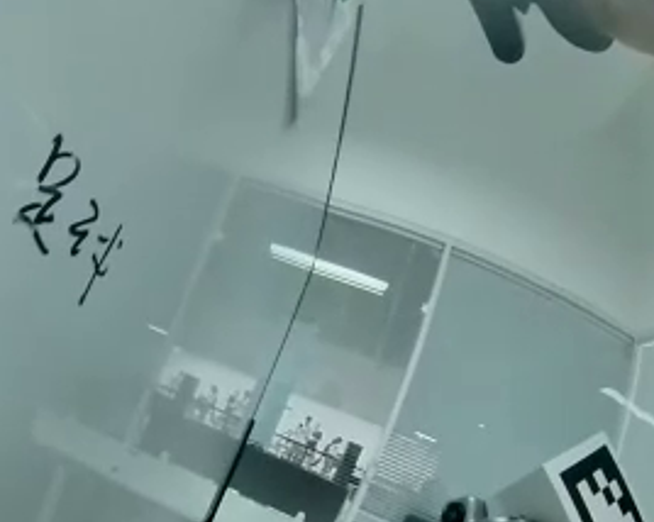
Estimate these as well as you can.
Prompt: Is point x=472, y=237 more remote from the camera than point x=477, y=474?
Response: yes

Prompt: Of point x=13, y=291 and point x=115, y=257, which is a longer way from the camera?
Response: point x=115, y=257

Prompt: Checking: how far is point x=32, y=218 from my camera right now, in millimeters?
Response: 72 millimeters

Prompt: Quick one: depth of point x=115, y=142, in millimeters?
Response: 101 millimeters

